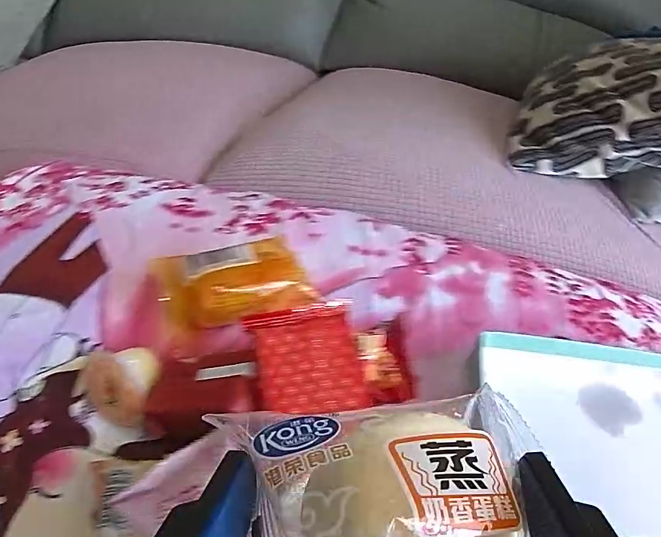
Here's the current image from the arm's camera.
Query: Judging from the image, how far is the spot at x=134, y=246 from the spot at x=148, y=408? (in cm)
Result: 16
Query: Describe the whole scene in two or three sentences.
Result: A gripper holds a cake in a clear wrapper above a surface covered with a pink and white printed cloth. Several other packets, including orange and red ones, lie on the cloth beside a white board-like object with a mint-green edge. Behind them is a grey sofa with pink seat covers and a patterned cushion.
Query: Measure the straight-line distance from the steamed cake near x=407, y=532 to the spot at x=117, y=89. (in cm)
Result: 79
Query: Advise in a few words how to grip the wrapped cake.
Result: Gently by its sides, without squashing it.
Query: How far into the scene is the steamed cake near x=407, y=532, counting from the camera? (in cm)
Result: 8
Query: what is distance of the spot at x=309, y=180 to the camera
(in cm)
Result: 49
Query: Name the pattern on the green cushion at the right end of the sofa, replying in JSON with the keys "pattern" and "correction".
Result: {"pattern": "dark wavy stripes or blotches on a cream background", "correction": "The cushion is cream and dark, not green."}
